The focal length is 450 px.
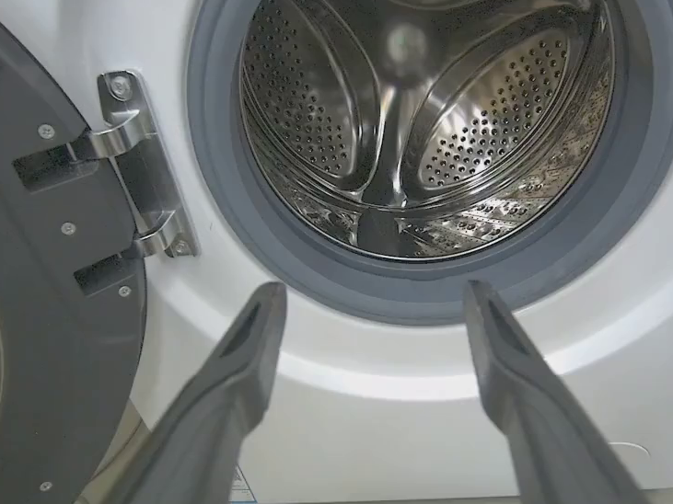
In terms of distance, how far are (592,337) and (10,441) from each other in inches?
18.11

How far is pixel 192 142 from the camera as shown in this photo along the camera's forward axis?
33.4cm

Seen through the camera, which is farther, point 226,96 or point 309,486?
point 309,486

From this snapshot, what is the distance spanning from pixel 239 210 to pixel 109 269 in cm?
9.8

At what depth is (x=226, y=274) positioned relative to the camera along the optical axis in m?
0.396

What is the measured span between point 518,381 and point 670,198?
1.117 ft

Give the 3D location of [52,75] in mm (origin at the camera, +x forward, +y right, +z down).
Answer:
(276, -163, -101)

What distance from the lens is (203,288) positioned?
1.323 ft

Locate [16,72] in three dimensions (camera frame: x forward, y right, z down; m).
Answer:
(0.247, -0.164, -0.092)

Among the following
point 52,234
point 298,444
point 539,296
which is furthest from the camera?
point 298,444

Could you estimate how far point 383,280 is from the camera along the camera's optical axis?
1.436ft

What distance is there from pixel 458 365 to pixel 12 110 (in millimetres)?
387

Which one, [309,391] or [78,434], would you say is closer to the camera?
[78,434]

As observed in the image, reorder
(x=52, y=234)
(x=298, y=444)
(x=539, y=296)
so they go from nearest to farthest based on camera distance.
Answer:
(x=52, y=234), (x=539, y=296), (x=298, y=444)

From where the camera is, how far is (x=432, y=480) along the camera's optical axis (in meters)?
0.525

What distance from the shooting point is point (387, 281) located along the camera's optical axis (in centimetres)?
43.5

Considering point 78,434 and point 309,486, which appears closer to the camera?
point 78,434

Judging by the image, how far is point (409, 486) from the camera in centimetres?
53.8

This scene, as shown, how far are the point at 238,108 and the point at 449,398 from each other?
320mm

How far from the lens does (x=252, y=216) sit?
0.361 meters

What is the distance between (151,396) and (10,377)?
7.21 inches

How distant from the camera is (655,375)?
39.6 centimetres

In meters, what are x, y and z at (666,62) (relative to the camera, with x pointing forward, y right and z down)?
(0.266, 0.207, -0.121)
